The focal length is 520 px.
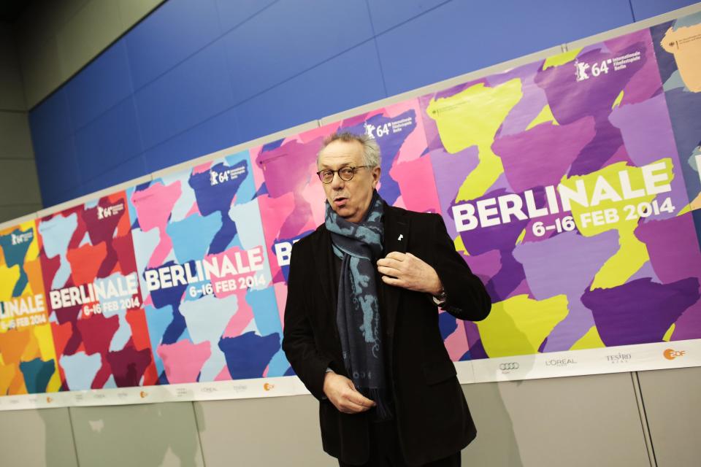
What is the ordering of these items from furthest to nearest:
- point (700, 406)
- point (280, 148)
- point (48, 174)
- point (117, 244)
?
1. point (48, 174)
2. point (117, 244)
3. point (280, 148)
4. point (700, 406)

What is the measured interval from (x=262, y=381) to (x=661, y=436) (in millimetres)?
1769

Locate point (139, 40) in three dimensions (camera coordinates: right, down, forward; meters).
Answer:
(-2.38, -2.17, 5.80)

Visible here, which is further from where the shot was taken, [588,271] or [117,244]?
[117,244]

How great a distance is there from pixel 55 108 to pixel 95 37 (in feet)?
4.72

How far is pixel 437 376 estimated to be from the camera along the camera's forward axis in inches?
56.3

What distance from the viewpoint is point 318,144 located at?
8.05ft

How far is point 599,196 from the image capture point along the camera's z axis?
197 cm

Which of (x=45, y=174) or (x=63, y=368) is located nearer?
(x=63, y=368)

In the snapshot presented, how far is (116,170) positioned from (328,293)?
18.6 ft

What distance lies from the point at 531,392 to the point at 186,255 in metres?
1.89

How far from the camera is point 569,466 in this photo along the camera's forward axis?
206cm

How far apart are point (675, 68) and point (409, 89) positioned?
2265mm

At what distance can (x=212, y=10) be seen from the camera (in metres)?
5.06

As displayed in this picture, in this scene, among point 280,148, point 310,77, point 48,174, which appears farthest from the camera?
point 48,174

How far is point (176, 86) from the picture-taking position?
18.1 feet

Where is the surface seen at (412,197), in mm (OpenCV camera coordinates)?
(273, -160, 2281)

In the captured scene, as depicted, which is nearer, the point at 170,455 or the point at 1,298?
the point at 170,455

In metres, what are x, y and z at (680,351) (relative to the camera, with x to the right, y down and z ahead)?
(1.20, 0.43, 1.87)

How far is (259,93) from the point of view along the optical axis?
4.84 meters

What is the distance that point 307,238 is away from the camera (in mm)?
1643

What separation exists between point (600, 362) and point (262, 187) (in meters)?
1.71

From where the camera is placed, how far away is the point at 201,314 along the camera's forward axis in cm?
282
